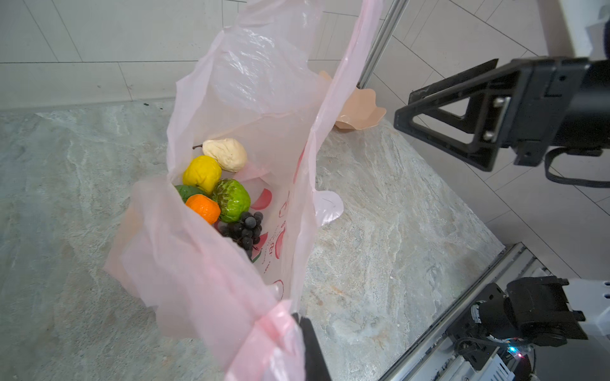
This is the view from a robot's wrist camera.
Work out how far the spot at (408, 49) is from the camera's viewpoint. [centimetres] about 73.4 centimetres
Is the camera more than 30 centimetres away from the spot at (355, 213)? yes
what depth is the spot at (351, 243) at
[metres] about 0.454 metres
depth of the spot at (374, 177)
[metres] about 0.575 metres
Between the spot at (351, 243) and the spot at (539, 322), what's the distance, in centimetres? about 29.4 centimetres
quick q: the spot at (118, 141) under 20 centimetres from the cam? no
